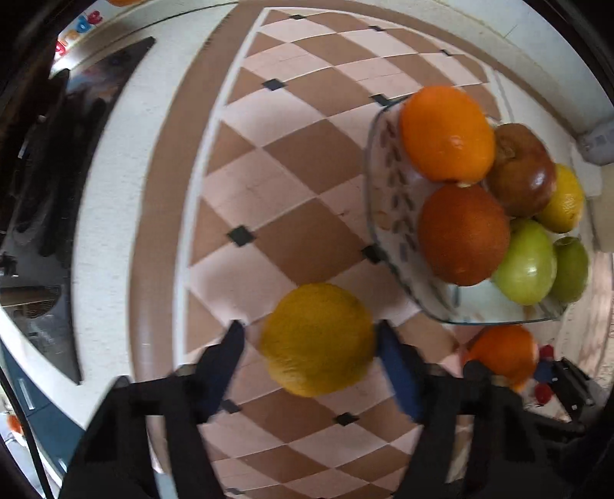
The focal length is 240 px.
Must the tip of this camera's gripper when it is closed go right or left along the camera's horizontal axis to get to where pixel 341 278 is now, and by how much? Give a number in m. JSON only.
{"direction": "right", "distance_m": 0.020}

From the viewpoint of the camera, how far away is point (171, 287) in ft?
0.45

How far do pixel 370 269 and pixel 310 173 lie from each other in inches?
2.80

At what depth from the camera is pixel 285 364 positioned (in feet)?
0.30

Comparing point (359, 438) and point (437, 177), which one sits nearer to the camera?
point (437, 177)

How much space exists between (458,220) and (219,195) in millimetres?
135

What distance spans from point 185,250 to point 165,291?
0.03 m

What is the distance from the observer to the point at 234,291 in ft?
0.46

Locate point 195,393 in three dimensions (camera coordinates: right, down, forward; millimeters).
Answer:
(-38, 45, 63)

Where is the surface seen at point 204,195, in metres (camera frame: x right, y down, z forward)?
(-0.068, -0.042, 0.139)

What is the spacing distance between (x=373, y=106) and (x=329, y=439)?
0.25 m

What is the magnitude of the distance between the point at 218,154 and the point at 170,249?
71 mm

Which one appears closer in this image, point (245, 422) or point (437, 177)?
point (437, 177)

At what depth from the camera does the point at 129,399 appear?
0.05 meters

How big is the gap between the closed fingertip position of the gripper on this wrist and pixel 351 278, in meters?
0.04

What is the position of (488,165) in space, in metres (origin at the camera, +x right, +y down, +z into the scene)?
(0.102, -0.054, 0.096)

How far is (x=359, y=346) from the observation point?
9.5cm

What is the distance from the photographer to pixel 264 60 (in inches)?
5.56

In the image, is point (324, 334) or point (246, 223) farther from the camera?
point (246, 223)

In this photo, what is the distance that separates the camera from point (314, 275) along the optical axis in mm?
141

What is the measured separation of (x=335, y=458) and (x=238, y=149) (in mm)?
244

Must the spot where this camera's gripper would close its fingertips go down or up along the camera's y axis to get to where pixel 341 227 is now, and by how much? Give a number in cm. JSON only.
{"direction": "up", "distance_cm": 5.5}

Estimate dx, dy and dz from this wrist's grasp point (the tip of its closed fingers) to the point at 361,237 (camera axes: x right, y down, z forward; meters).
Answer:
(0.033, -0.049, 0.012)

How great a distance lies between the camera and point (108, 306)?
135 millimetres

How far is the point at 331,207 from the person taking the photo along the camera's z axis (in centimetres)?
14.2
